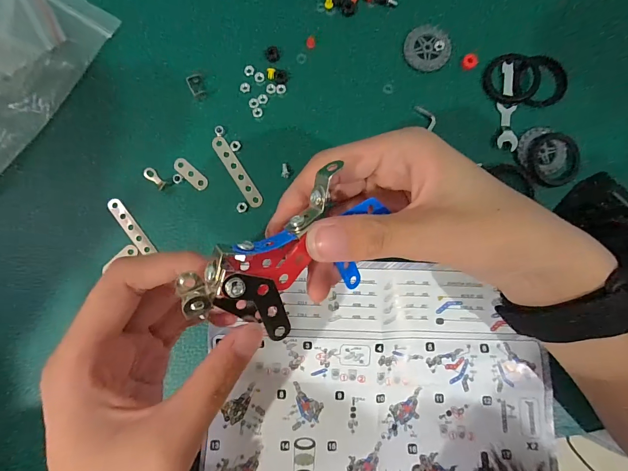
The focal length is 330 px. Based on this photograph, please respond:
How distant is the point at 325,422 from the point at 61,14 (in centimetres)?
34.8

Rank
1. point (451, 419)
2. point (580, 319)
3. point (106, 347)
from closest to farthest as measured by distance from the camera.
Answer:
point (106, 347) → point (580, 319) → point (451, 419)

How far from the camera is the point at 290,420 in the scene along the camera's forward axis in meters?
0.222

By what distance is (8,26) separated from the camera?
24.0 centimetres

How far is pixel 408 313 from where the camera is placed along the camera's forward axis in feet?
0.742

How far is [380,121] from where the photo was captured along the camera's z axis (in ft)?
0.795

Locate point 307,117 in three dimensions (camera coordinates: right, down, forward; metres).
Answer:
(-0.005, -0.087, 0.244)

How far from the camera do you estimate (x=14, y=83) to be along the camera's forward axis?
23.9 cm

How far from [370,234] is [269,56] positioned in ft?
0.611

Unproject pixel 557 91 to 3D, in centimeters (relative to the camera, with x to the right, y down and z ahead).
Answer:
(17.5, -10.4, 23.9)

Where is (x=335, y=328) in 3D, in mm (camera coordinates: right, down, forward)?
(15, 63, 224)

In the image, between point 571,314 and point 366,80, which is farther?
point 366,80

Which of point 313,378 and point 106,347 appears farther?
point 313,378

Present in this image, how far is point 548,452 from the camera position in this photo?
21.6 cm

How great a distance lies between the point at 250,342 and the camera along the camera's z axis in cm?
14.4

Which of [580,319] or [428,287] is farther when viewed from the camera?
[428,287]

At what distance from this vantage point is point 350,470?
0.219 metres

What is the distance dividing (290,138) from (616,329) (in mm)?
212

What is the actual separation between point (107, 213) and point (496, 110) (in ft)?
0.953

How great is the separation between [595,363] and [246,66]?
29.0 cm

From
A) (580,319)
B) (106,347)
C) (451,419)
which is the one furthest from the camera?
(451,419)

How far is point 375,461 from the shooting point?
22.0cm

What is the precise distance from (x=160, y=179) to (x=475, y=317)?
0.242m
